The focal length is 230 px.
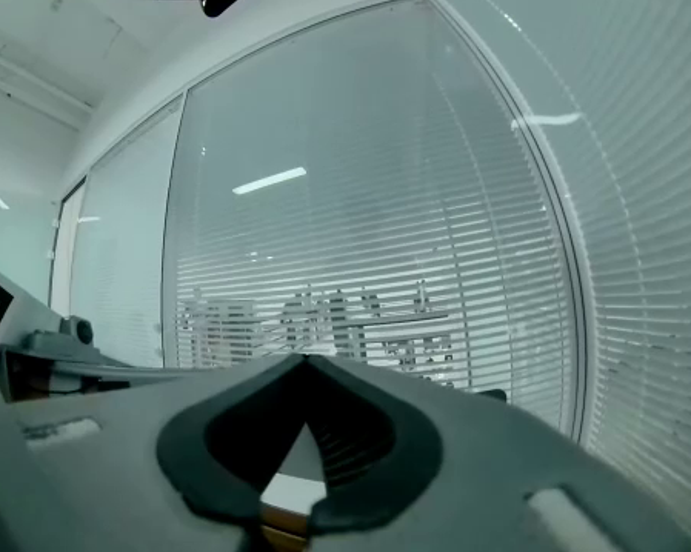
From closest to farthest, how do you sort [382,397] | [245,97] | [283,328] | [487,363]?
[382,397]
[487,363]
[283,328]
[245,97]

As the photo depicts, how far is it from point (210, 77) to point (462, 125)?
1144 millimetres

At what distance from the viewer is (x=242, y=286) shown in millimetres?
618

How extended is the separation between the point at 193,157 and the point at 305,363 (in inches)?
38.63

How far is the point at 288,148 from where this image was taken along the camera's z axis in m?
0.62

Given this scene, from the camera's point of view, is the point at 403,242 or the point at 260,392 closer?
the point at 260,392

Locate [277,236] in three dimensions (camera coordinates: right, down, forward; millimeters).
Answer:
(-184, -107, 607)

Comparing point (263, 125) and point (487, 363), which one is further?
point (263, 125)

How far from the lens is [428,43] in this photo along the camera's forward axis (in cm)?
55.2

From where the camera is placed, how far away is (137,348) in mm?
707

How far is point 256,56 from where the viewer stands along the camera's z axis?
0.71 m

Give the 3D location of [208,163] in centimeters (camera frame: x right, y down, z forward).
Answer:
(-50.0, -40.7, 69.3)

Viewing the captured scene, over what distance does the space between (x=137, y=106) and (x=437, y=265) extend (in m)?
1.91

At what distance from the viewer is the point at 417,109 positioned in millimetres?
552

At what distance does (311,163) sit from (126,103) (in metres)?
1.80

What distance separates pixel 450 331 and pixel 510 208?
1.054ft

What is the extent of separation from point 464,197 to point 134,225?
4.156 ft

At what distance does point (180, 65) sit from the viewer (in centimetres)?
82.9

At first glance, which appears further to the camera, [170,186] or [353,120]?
[170,186]

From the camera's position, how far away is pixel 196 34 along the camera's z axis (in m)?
0.84

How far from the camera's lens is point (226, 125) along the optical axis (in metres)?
0.69

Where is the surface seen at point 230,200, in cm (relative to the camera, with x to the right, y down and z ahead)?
(-36.8, -23.7, 65.5)

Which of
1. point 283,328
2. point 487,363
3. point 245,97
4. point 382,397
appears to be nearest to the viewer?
point 382,397
